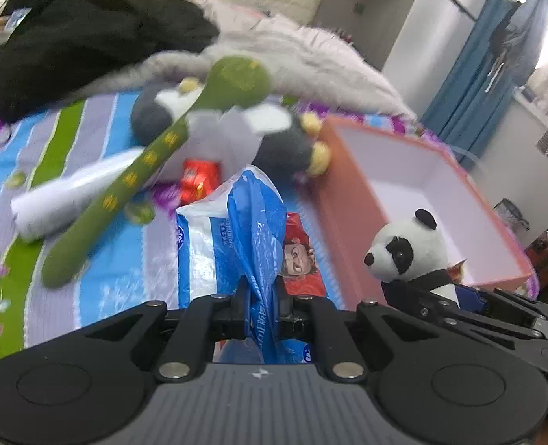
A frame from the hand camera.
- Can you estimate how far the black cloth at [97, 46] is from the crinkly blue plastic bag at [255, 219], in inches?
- 20.7 inches.
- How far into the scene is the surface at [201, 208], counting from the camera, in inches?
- 6.6 inches.
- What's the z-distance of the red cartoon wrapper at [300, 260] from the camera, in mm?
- 194 millimeters.
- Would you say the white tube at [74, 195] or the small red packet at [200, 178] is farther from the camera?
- The small red packet.
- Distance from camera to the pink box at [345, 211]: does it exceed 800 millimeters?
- No.
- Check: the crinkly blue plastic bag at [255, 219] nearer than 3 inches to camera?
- No.
